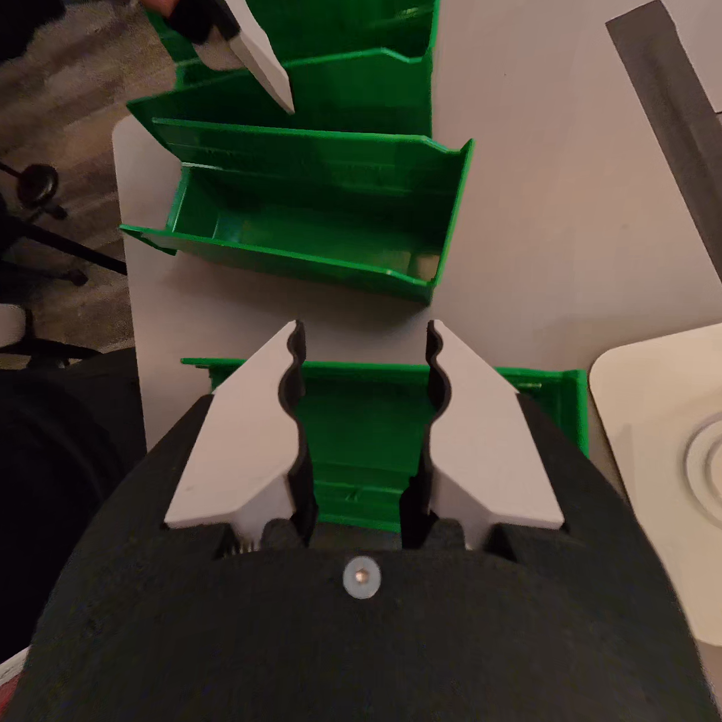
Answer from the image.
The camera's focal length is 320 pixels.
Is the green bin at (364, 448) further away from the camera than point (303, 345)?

yes

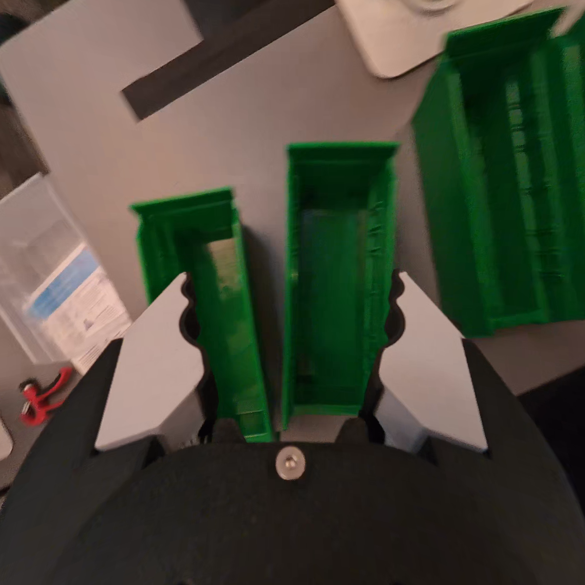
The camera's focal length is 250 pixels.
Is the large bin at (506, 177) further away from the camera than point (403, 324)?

yes

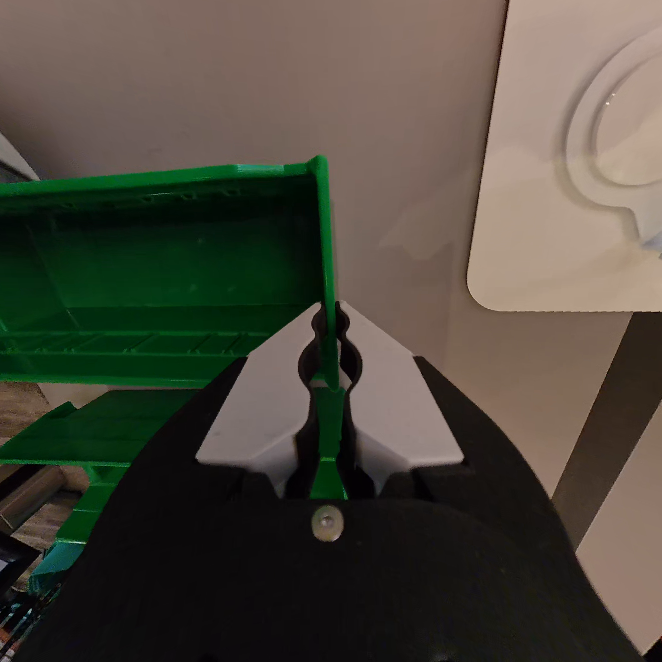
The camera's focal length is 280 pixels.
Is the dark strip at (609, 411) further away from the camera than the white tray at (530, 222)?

yes

